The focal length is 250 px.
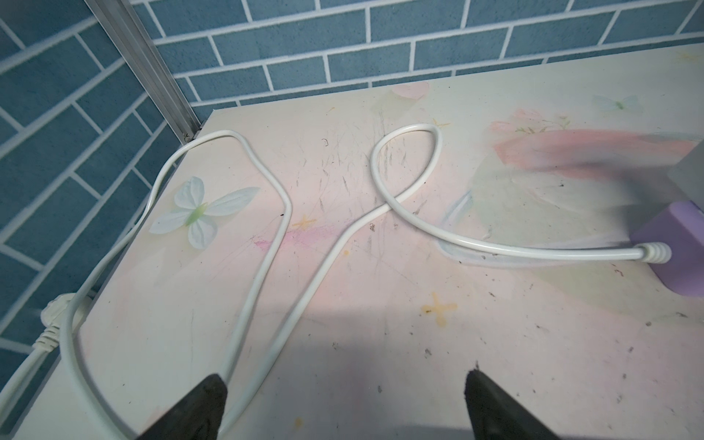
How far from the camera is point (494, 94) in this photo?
32.2cm

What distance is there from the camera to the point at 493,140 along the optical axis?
10.44 inches

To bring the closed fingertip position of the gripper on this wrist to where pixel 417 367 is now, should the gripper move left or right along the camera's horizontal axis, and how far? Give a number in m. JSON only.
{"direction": "right", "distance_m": 0.045}

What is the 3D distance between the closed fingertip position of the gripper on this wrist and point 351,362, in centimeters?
6.8

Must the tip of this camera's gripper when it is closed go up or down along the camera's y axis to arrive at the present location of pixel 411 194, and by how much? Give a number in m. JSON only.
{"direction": "up", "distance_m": 0.086}

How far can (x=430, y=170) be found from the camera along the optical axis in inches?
9.66

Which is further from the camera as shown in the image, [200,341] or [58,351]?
[58,351]

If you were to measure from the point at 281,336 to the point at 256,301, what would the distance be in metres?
0.04

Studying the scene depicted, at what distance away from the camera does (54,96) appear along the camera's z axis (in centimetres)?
27.3

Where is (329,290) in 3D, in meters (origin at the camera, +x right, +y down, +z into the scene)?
(-0.011, 0.040, 0.188)

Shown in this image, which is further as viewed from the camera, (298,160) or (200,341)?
(298,160)

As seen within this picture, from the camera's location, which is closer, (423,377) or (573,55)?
(423,377)

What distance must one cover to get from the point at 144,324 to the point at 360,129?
28.5 centimetres

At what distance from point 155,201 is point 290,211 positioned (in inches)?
6.65

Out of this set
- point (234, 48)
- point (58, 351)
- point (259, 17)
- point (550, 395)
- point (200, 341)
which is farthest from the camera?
point (234, 48)

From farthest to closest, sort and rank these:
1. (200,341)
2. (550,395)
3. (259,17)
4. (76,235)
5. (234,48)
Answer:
(234,48) > (259,17) > (76,235) > (200,341) > (550,395)

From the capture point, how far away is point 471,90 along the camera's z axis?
336 millimetres

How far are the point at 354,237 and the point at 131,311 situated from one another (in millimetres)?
192

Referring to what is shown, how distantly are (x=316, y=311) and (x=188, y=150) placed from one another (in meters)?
0.29

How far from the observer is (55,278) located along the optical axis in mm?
265

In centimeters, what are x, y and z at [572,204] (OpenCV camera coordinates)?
(19.1, -2.5, 20.6)

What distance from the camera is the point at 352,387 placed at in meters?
0.15

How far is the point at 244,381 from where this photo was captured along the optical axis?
0.523ft

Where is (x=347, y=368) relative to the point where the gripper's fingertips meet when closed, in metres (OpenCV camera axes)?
(0.002, 0.029, 0.062)

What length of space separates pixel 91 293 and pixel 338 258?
246mm

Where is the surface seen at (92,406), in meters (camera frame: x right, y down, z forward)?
(-0.168, 0.106, 0.163)

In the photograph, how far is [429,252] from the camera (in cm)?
19.6
